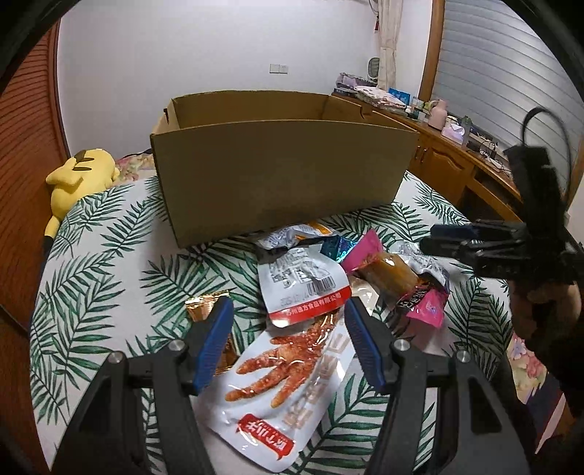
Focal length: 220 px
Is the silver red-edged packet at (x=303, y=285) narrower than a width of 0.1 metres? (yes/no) Yes.
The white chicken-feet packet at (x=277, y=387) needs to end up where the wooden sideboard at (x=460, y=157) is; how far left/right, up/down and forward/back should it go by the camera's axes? Right by 1.044 metres; up by 0.608 metres; forward by 0.879 metres.
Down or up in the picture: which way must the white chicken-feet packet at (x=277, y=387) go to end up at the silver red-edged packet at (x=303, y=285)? Up.
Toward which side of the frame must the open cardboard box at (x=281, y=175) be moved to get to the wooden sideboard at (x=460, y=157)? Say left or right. Right.
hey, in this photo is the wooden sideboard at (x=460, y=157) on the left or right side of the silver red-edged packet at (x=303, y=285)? Right.
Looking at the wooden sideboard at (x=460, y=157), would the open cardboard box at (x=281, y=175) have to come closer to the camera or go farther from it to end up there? Farther.
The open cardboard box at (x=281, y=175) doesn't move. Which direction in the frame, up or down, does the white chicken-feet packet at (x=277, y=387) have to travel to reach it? Up.
